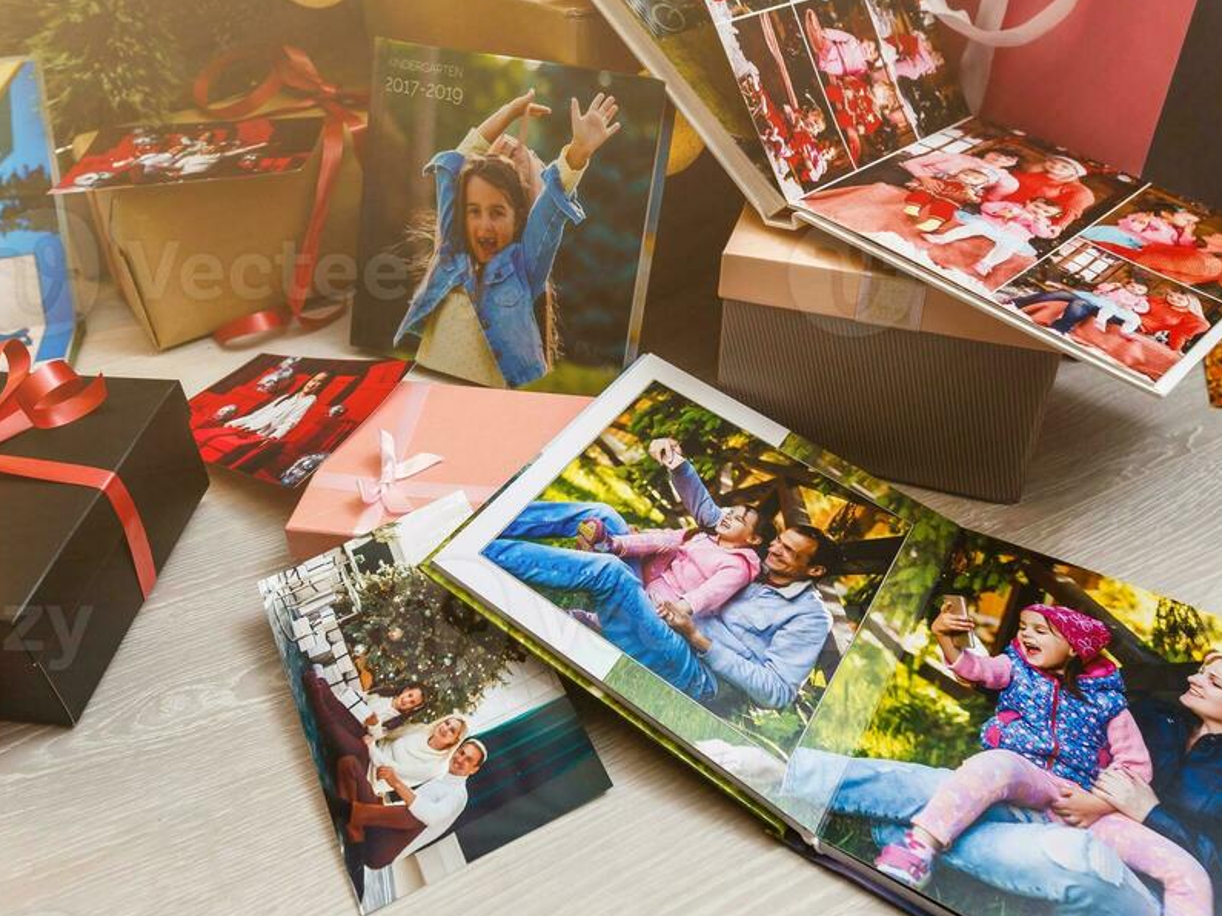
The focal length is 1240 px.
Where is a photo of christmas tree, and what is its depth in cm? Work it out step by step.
Pixel: (420, 712)
Opposite edges: (338, 549), (492, 847)
Size in pixels = sqrt((492 - 338)**2 + (847 - 549)**2) = 335 px
Actual size ~ 13.0 cm
Depth = focal length * actual size / size in pixels = 1240 * 13.0 / 335 = 48.1 cm
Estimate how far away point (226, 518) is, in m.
0.589
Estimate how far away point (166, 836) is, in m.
0.455
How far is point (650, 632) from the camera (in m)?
0.488
